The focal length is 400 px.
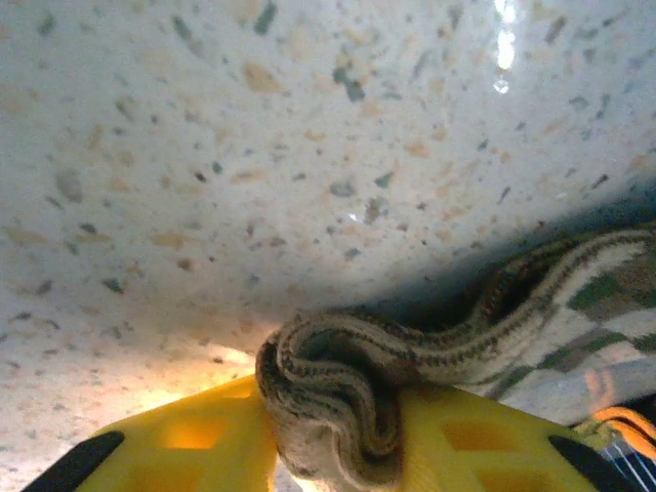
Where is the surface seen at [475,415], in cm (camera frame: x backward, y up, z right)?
(-6.9, -3.0, 2.6)

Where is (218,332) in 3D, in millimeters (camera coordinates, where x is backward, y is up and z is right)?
(-75, -16, -21)

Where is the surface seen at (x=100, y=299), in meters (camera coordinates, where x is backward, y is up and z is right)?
(-0.060, -0.008, -0.035)

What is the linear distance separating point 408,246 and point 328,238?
0.053 feet

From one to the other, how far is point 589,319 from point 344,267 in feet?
0.178

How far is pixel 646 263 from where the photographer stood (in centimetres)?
7.6

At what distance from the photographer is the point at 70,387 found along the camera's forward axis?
0.075 meters

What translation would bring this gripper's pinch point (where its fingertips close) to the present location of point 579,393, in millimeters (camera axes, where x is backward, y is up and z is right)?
(-107, -41, 127)

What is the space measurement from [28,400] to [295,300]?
5.4 cm

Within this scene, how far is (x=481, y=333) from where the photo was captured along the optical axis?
0.077 m

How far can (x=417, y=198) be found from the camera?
6.3 centimetres

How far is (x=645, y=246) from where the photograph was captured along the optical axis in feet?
0.247

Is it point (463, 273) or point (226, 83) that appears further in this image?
point (463, 273)

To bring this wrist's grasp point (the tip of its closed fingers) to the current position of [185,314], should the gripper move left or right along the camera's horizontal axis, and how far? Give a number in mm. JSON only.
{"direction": "left", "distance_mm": 26}

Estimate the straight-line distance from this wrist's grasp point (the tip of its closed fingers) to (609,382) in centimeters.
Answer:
18.2

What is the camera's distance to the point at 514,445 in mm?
60

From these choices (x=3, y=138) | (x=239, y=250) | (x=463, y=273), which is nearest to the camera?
(x=3, y=138)

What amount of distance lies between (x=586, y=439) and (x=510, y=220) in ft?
0.853

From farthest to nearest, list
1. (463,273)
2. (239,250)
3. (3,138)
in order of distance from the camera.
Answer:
(463,273) → (239,250) → (3,138)

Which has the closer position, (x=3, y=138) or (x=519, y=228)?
(x=3, y=138)

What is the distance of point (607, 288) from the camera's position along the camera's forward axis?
78 millimetres

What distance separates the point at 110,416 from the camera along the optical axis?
88 mm

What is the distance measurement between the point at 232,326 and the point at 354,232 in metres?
0.030

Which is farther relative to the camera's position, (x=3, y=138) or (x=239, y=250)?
(x=239, y=250)

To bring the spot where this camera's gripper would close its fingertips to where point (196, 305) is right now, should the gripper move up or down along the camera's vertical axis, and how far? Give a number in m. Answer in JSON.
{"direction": "up", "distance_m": 0.024}

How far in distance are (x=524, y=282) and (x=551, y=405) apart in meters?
0.165

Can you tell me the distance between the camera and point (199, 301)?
6.7 cm
